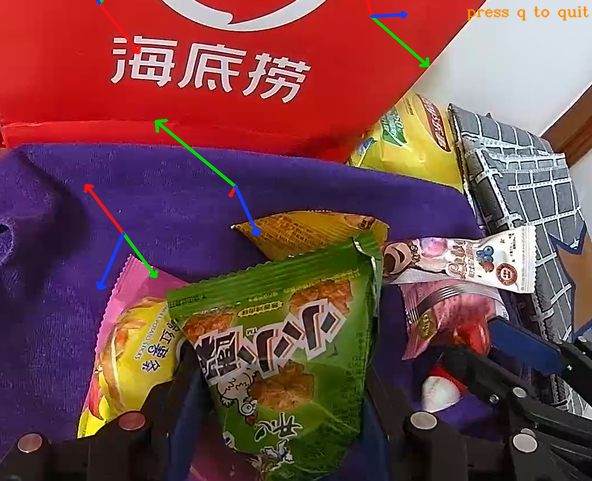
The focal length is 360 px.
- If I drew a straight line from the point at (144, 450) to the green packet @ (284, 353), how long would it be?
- ~0.046 m
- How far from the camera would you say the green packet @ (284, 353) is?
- ~0.095 m
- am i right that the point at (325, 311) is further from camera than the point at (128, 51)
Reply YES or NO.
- NO
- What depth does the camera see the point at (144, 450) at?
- ~0.064 m
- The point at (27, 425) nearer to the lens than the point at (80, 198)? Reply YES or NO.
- YES
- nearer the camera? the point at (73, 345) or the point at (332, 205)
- The point at (73, 345)
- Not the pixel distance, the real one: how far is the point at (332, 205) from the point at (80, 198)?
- ~0.162 m
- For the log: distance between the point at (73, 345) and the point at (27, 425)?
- ~0.048 m
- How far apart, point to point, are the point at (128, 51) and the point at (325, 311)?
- ~0.137 m
